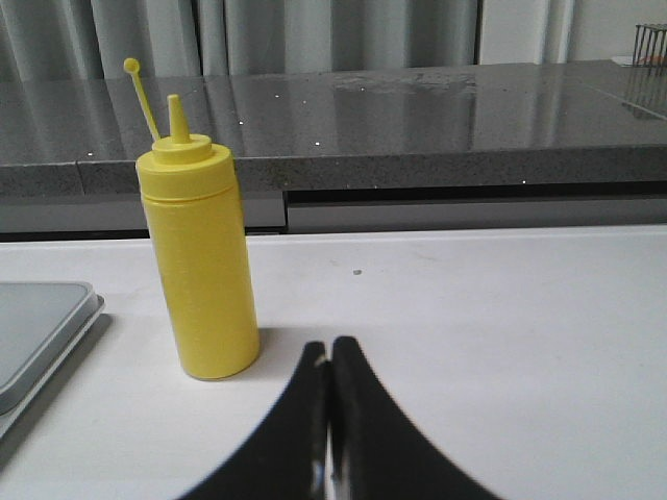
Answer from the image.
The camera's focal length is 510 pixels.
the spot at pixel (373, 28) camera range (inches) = 44.2
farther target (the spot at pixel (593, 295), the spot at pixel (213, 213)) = spot at pixel (593, 295)
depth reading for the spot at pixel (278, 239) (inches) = 23.4
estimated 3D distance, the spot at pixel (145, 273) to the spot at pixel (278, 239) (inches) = 5.9
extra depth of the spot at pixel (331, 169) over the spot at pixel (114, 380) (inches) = 6.7
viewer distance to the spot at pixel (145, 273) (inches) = 21.1
